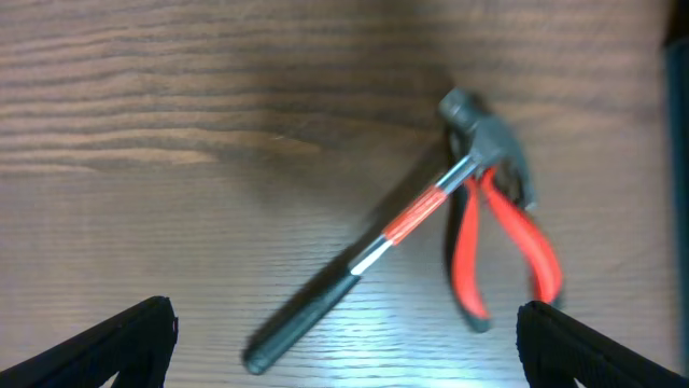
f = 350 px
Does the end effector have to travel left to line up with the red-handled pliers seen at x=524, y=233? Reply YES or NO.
NO.
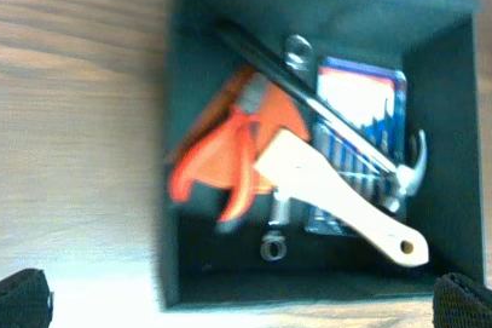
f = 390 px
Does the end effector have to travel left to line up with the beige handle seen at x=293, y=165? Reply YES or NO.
NO.
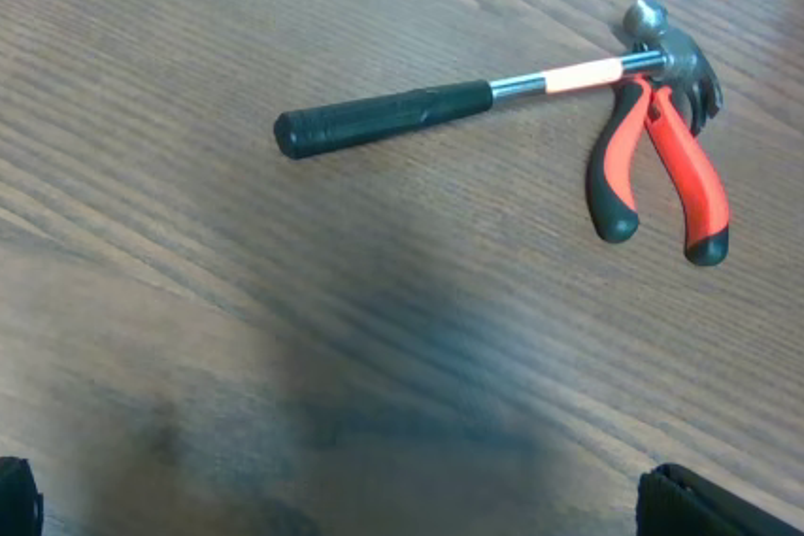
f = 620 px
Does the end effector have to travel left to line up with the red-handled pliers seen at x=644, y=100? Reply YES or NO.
NO.
